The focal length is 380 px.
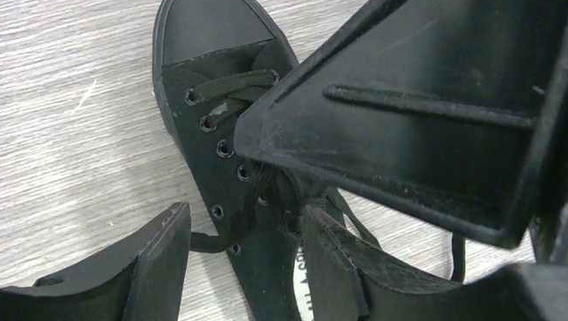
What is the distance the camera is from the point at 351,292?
75 millimetres

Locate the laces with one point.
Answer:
(238,86)

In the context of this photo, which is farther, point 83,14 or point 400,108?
point 83,14

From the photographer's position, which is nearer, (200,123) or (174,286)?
(174,286)

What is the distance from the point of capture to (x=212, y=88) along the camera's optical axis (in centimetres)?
19.7

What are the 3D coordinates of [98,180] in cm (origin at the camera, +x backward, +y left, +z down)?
(-21.9, 11.3, 1.2)

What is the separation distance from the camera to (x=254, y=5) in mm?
217

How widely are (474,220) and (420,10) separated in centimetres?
4.7

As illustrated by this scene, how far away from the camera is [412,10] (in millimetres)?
88

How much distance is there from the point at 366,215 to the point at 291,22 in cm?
14.4

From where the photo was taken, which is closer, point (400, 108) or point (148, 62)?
point (400, 108)

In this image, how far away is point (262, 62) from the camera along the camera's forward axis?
21.2 cm

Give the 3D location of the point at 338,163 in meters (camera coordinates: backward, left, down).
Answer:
(-0.104, -0.014, 0.001)

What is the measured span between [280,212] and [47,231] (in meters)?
0.139

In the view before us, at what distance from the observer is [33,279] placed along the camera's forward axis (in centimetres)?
20.3

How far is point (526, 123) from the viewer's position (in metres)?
0.076

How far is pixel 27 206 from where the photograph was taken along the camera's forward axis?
0.208 metres

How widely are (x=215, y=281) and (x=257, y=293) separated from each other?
1.96 inches
